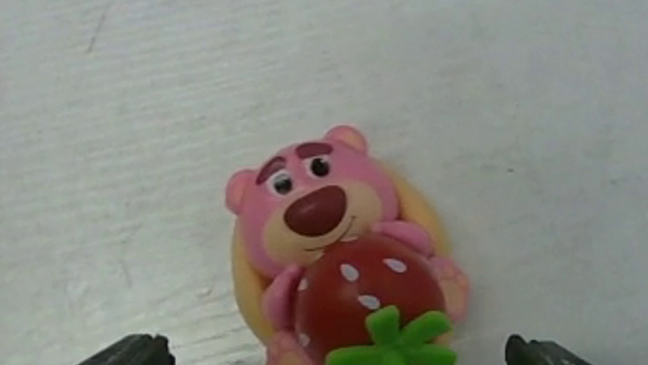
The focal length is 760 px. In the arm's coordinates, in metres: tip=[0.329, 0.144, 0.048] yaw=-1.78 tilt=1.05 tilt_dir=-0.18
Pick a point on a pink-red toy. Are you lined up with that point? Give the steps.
Pink-red toy: pixel (321, 194)
Where the gripper would land, going straight down: (326, 321)
Gap right in the picture ~ -0.003 m
Gap up in the picture ~ 0.028 m
Picture right, in the arm's axes = (cos(yaw), sin(yaw)) = (cos(-1.78), sin(-1.78)) = (-0.208, -0.978)
Picture up, in the arm's axes = (-sin(yaw), cos(yaw)) = (0.978, -0.208)
Move = gap right * picture right + gap up * picture up = -0.003 * (-0.208, -0.978) + 0.028 * (0.978, -0.208) = (0.028, -0.003) m
New position = tip + move = (0.329, 0.144) + (0.028, -0.003) = (0.357, 0.141) m
Length of the move = sqrt(0.028**2 + (-0.003)**2) = 0.028 m
Lined up (within 0.02 m)? 0.028 >= 0.02, so no
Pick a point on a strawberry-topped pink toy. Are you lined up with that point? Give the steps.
Strawberry-topped pink toy: pixel (351, 290)
Where the gripper would land, going straight down: (326, 321)
Gap right in the picture ~ 0.005 m
Gap up in the picture ~ 0.005 m
Picture right, in the arm's axes = (cos(yaw), sin(yaw)) = (cos(-1.78), sin(-1.78)) = (-0.208, -0.978)
Picture up, in the arm's axes = (-sin(yaw), cos(yaw)) = (0.978, -0.208)
Move = gap right * picture right + gap up * picture up = 0.005 * (-0.208, -0.978) + 0.005 * (0.978, -0.208) = (0.004, -0.006) m
New position = tip + move = (0.329, 0.144) + (0.004, -0.006) = (0.333, 0.138) m
Length of the move = sqrt(0.004**2 + (-0.006)**2) = 0.007 m
Lined up (within 0.02 m)? 0.007 < 0.02, so yes
